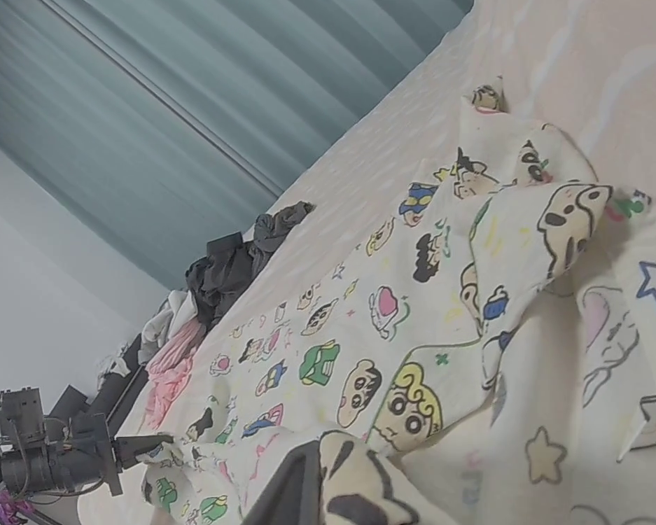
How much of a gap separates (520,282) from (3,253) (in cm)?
324.1

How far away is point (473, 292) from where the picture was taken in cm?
20.0

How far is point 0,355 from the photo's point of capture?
77.55 inches

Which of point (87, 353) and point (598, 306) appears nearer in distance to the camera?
point (598, 306)

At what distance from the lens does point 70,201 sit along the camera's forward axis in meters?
2.482

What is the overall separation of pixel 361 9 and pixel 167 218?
69.94 inches

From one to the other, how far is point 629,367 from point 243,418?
1.212 ft

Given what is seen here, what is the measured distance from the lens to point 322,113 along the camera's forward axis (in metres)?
1.579

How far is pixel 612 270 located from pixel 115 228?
3003mm

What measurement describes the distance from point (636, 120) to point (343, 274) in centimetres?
30.3

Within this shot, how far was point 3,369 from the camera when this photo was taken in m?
1.952

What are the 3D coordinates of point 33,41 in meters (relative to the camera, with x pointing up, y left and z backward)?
(1.350, 1.791, -1.591)

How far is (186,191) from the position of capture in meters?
2.114

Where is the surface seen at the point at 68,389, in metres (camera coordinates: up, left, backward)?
(-0.909, 1.833, -2.137)

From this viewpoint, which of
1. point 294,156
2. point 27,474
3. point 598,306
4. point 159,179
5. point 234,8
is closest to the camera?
point 598,306

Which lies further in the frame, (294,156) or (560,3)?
(294,156)

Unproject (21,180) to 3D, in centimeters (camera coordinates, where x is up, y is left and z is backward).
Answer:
(66.4, 251.5, -236.0)

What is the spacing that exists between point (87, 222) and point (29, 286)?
0.696 m

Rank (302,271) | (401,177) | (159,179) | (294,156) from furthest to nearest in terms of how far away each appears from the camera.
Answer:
(159,179), (294,156), (302,271), (401,177)

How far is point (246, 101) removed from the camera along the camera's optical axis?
1630 millimetres

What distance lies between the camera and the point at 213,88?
63.76 inches

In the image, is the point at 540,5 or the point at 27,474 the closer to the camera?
the point at 540,5

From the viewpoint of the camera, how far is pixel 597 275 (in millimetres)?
135
